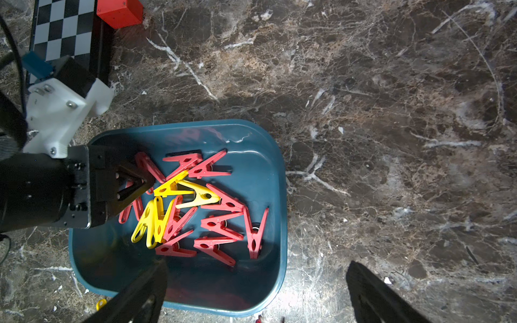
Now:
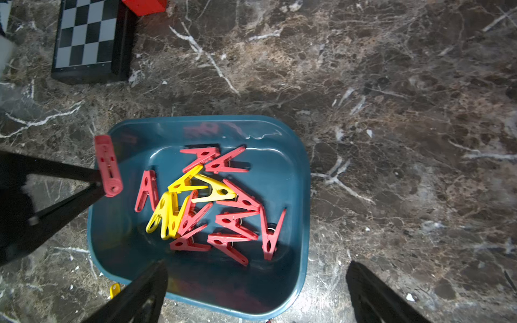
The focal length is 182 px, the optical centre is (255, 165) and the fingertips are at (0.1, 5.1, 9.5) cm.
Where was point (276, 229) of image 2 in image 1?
[260, 228]
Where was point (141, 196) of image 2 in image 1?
[125, 207]
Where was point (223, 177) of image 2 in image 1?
[206, 182]
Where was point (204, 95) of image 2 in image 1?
[184, 103]
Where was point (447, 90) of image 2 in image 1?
[406, 86]
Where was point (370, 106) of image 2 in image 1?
[339, 105]
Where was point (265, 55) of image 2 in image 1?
[241, 62]
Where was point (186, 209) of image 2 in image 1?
[171, 214]
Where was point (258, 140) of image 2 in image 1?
[237, 143]
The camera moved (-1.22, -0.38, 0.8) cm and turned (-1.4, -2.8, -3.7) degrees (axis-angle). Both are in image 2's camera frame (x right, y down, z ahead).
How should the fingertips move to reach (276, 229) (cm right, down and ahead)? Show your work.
In image 1: (260, 228)
Lens distortion: small
Corrected for the turn = (260, 228) rotated by (1.4, 2.8, 3.7) degrees = (265, 224)
Shift in x = 265 - 276 = -11 px
Pixels from centre = 265 - 255 = 10 px
Depth = (focal length · move right - pixels from centre · move ahead) / shift = (182 · (-1.22) - 10 · 0.8) / (-11) = (-222.04 - 8) / (-11) = -230.04 / (-11) = 20.9 cm
Right of the camera ≈ 2.4 cm
Down from the camera ≈ 6.8 cm
From the fingertips = (right, down, depth) - fingertips = (2.4, 6.8, 20.9) - (0.1, 5.1, 9.5) = (2.3, 1.7, 11.4) cm
If I closed now, would that point be between the fingertips? no
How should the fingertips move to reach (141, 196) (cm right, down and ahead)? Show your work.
In image 1: (125, 207)
Lens distortion: small
Corrected for the turn = (125, 207) rotated by (1.4, 2.8, 3.7) degrees = (136, 193)
Shift in x = 136 - 141 = -5 px, too small to triangulate
Estimated depth ≈ 25.5 cm
Right of the camera ≈ -16.0 cm
Down from the camera ≈ 4.0 cm
From the fingertips = (right, down, depth) - fingertips = (-16.0, 4.0, 25.5) - (0.1, 5.1, 9.5) = (-16.1, -1.1, 16.0) cm
If I closed now, would that point be between the fingertips? no
